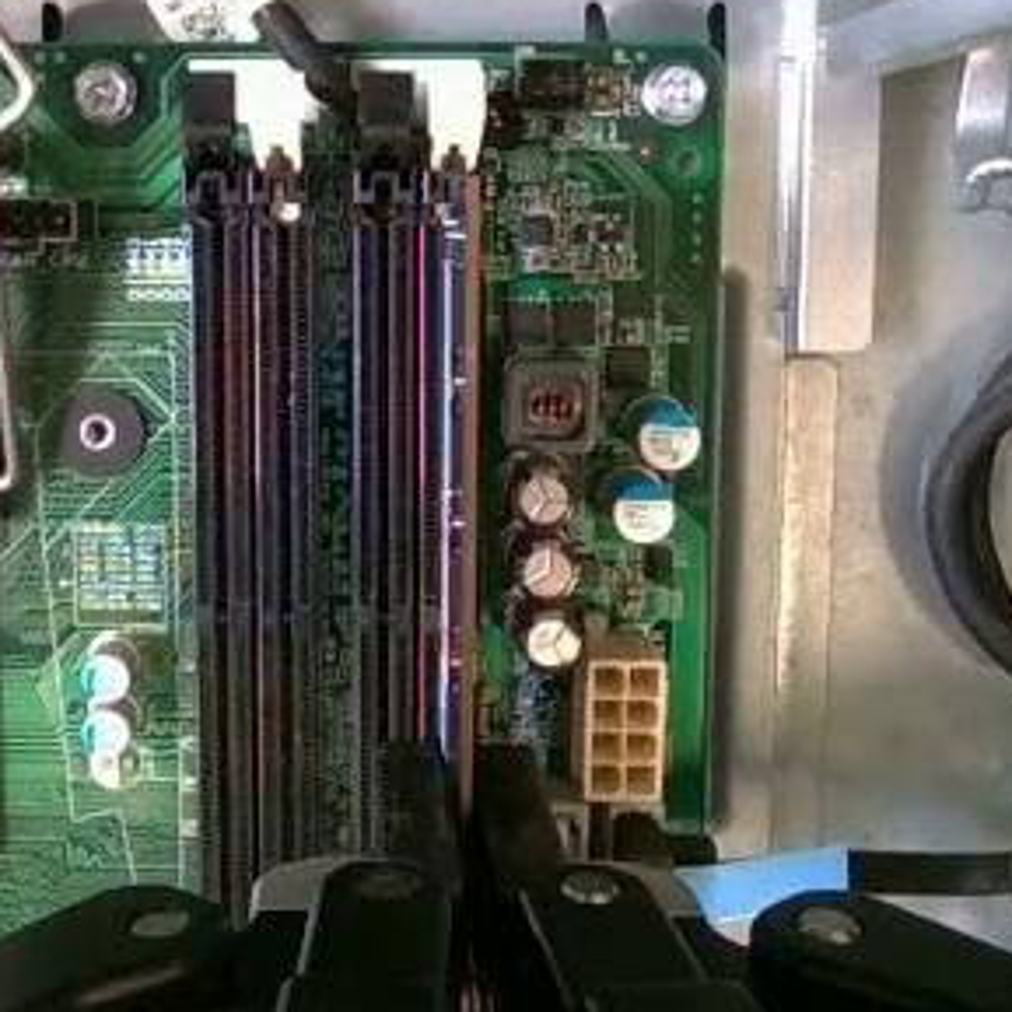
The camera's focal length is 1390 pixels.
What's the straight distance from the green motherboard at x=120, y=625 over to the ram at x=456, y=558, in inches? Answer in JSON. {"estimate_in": 2}
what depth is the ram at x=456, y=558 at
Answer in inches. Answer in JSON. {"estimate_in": 7}
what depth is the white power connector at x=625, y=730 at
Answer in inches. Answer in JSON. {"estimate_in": 7}
